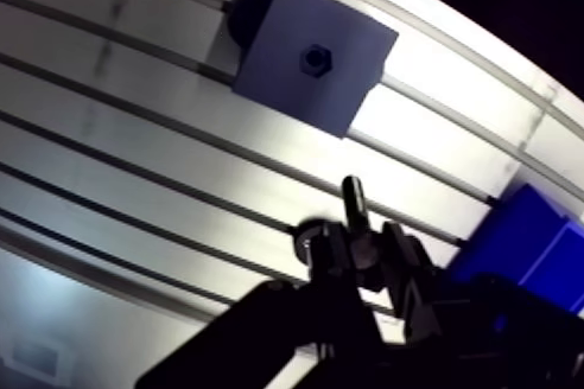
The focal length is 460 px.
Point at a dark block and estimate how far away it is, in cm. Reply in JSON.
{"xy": [317, 53], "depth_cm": 26.0}
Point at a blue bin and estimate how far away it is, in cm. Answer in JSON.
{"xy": [533, 247], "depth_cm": 33.1}
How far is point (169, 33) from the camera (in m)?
0.310
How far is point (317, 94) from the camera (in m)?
0.264
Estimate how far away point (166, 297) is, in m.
0.431
